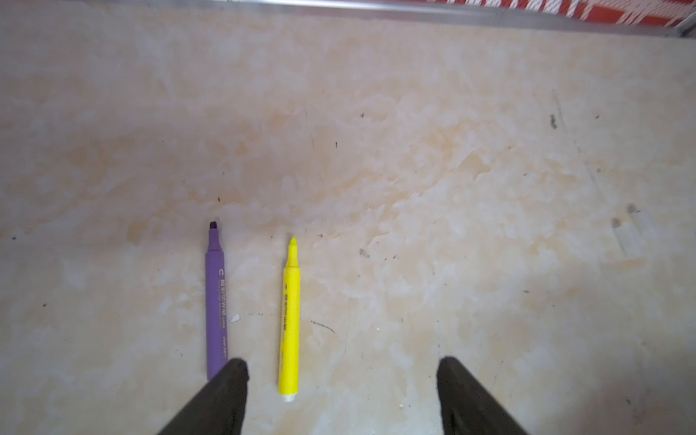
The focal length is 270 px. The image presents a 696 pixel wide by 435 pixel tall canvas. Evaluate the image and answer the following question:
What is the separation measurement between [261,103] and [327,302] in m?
0.201

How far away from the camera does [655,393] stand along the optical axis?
0.968 feet

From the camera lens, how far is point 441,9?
1.298 feet

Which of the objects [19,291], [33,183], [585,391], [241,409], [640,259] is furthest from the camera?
[640,259]

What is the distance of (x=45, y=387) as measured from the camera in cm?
19.1

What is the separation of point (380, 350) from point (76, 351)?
0.238 metres

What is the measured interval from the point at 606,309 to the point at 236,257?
0.395 m

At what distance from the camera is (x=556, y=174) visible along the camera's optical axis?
0.346 metres

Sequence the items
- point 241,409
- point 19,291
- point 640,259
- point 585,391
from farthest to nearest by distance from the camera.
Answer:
point 640,259 > point 585,391 > point 19,291 > point 241,409

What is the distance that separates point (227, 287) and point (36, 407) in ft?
0.468

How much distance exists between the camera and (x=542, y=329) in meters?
0.287

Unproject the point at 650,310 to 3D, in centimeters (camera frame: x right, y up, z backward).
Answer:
(34.5, -10.0, -32.2)

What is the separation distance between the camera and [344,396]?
23.1 centimetres

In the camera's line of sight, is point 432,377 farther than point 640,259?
No

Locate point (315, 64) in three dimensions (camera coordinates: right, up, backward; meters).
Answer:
(-0.037, 0.163, -0.313)

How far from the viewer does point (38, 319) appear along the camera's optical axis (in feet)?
0.654

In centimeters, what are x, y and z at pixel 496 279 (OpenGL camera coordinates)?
(15.5, -6.1, -29.1)

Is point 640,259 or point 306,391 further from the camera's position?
point 640,259

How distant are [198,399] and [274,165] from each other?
0.223 m

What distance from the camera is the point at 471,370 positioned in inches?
10.25

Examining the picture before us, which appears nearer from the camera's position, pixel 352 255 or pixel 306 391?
pixel 306 391

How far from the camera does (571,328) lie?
11.59 inches

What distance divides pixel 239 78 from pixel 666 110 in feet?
2.012
